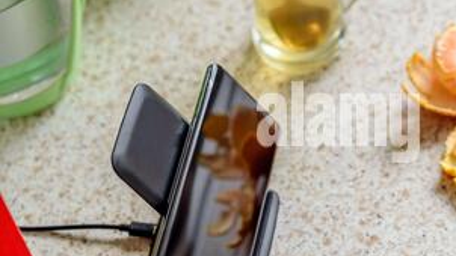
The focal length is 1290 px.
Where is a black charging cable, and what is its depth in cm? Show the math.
Position in the image: (120, 228)
Edges: (20, 228), (154, 229)
Span in the image = √((154 - 20)² + (229 - 228)²) = 134 px
Physical span ≈ 8.4 cm
Distance from the camera = focal length × physical span / span in the image = 1290 × 8.4 / 134 = 80.9 cm
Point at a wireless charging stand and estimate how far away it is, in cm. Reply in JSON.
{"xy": [160, 164], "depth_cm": 73.8}
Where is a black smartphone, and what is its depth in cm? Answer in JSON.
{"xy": [216, 201], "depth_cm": 75.9}
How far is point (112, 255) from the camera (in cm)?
81.0
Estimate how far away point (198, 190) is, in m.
0.746
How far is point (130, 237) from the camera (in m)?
0.816
